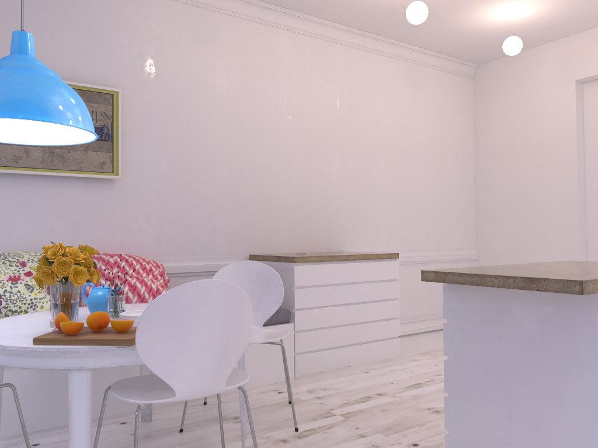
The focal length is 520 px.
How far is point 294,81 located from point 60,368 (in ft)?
11.1

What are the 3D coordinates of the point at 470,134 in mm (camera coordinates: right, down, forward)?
(1958, -1024, 5917)

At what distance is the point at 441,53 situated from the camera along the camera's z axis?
5.55 meters

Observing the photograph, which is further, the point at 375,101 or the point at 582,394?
the point at 375,101

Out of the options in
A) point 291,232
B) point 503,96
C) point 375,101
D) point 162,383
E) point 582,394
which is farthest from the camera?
point 503,96

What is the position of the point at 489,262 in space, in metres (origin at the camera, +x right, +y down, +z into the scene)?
(2.13, 0.43, 5.80)

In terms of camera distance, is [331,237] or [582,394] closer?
[582,394]

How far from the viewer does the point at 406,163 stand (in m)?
5.31

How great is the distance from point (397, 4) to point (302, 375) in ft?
10.2

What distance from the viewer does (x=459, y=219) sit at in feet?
18.9

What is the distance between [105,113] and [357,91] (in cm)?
240

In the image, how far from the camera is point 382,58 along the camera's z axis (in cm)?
515

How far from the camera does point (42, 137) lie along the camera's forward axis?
2347 millimetres

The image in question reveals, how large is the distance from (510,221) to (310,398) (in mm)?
3468

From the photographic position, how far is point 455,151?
5.76 m

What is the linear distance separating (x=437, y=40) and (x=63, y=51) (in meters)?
3.48

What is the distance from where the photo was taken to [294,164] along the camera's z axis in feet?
14.8

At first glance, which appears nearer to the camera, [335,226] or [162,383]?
[162,383]

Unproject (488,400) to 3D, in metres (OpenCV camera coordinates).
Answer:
(0.74, 0.69, 2.01)

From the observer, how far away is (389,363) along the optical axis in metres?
4.00

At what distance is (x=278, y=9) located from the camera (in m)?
4.38

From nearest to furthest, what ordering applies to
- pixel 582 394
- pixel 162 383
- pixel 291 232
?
pixel 582 394 < pixel 162 383 < pixel 291 232

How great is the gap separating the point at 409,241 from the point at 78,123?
3889 millimetres
